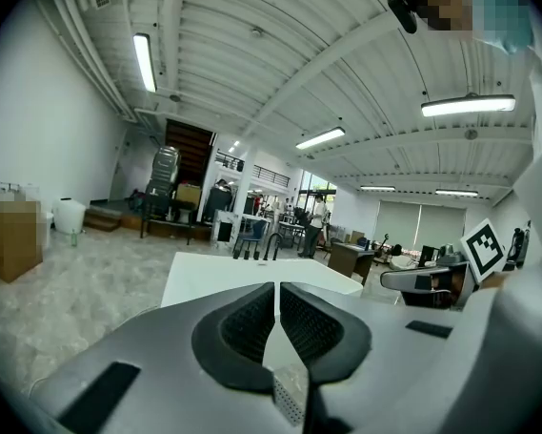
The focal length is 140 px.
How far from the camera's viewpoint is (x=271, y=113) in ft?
8.033

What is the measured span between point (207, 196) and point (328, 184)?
4.045 meters

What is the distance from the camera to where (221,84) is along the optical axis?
1794 mm

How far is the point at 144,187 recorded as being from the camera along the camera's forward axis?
3631 mm

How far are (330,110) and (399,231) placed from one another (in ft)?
16.478

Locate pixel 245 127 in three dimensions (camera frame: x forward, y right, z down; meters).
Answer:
(3.171, -0.653, -2.213)

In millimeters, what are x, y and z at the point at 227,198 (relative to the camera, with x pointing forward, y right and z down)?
(3671, -1152, -471)

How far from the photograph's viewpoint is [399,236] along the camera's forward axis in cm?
421.9

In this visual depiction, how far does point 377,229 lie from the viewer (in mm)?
4760

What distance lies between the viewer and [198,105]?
2.452 m

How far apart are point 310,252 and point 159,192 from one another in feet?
13.021

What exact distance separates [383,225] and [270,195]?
4.483 m

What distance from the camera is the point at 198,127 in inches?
128.79

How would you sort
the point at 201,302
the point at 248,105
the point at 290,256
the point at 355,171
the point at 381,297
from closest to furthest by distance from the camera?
1. the point at 201,302
2. the point at 381,297
3. the point at 248,105
4. the point at 290,256
5. the point at 355,171

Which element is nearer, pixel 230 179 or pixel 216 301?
pixel 216 301

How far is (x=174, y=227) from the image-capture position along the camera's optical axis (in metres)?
2.893

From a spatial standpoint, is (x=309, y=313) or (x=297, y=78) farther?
(x=297, y=78)

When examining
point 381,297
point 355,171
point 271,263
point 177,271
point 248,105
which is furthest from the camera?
point 355,171

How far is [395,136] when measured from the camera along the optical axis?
188.7 centimetres

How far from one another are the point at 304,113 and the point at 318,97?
0.476 m

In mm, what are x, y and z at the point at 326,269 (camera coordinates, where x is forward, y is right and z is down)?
(1428, 586, 566)

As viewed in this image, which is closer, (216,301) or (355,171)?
(216,301)

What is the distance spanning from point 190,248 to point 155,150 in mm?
3831
